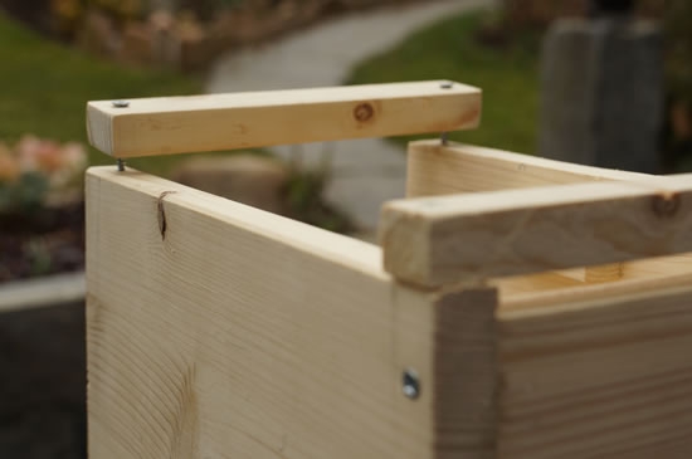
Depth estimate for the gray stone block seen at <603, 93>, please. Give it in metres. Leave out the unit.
4.76

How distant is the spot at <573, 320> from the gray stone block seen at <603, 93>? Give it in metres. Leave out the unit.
3.11

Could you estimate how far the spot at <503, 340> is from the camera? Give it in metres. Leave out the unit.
1.70

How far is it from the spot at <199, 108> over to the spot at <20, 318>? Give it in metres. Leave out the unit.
1.29

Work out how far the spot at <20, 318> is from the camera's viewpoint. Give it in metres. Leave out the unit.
3.18

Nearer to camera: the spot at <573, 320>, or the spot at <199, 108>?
spot at <573, 320>

